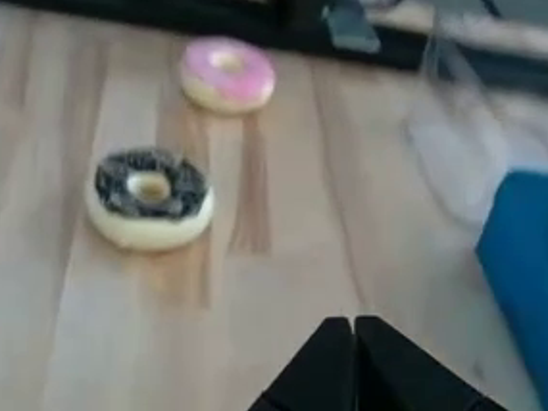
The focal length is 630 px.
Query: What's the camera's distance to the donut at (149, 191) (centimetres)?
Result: ~40.3 cm
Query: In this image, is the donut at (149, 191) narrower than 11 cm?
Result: yes
